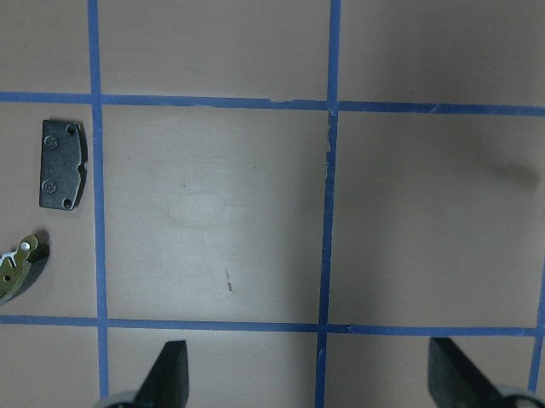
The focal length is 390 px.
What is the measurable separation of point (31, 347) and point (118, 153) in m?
0.24

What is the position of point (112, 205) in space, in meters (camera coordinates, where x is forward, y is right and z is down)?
(0.415, -0.170, 0.000)

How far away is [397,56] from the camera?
395 mm

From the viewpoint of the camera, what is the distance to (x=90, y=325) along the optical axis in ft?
1.42

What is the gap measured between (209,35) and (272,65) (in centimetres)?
6.9

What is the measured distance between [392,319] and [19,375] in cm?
42.2

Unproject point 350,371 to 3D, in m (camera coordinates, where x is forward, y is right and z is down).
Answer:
(0.442, 0.085, 0.187)

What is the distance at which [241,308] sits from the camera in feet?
1.42

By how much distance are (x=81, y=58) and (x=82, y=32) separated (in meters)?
0.03

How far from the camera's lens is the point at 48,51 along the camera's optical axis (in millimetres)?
393

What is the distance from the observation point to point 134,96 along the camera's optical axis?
399 millimetres

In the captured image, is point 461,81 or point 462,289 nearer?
point 461,81

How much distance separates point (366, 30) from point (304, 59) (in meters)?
0.07

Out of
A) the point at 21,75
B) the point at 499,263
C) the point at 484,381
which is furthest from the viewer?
the point at 499,263

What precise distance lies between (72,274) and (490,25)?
1.644 feet

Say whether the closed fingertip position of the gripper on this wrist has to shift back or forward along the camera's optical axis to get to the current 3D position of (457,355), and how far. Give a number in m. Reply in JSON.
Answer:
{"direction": "back", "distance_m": 0.033}

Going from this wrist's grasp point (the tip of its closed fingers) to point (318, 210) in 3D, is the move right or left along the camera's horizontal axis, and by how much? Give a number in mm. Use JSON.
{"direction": "right", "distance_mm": 33}

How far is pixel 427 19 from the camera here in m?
0.39

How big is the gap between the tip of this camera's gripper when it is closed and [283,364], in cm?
30.5

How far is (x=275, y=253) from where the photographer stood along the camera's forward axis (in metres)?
0.42

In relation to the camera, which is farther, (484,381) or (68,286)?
(68,286)

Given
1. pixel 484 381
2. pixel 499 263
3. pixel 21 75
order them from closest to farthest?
pixel 484 381 → pixel 21 75 → pixel 499 263

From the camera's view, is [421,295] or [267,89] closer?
[267,89]

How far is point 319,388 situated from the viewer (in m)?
0.45

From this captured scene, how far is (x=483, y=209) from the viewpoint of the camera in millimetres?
417

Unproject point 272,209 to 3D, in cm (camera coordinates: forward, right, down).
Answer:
(41.6, -0.3, 0.4)

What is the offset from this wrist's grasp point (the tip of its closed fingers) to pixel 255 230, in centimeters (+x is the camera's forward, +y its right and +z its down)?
(25.9, -3.2, -3.1)
